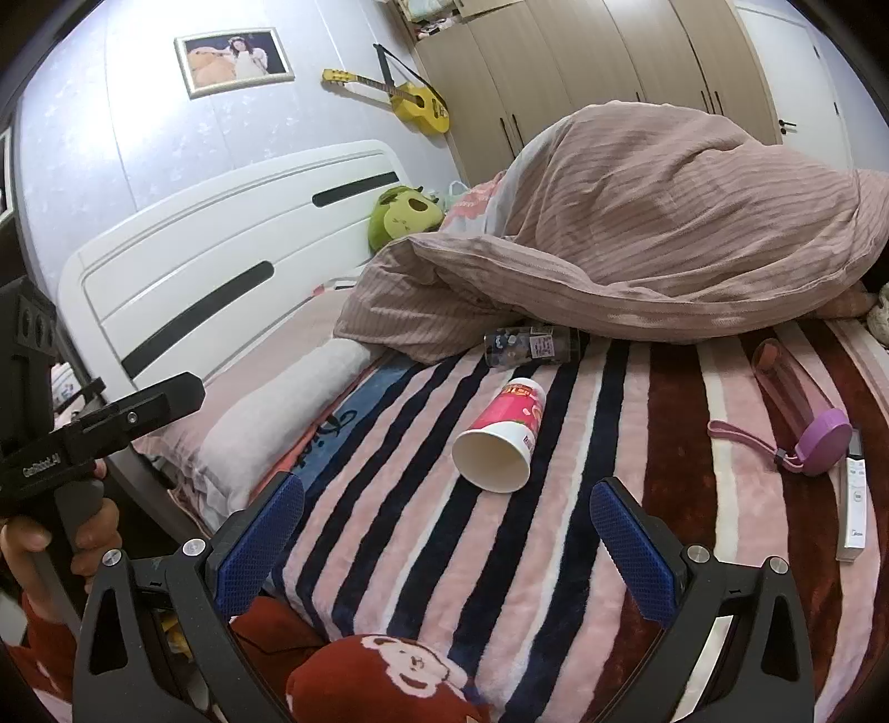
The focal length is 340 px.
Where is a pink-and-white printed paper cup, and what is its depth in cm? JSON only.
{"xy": [492, 452], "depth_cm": 34.3}
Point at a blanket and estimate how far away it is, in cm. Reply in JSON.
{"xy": [646, 222], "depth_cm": 38.2}
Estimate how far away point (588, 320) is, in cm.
41.6
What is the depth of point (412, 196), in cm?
124.8
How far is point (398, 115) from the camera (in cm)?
148.5
